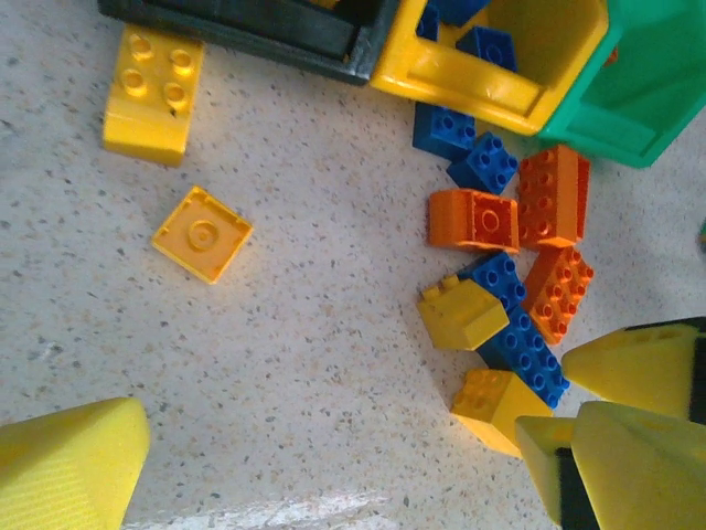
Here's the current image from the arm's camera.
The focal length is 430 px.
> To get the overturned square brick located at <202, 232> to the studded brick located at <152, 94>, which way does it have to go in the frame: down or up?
Up.
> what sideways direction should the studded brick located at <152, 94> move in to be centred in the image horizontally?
Right.
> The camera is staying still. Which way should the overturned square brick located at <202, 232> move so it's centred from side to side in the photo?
Right.
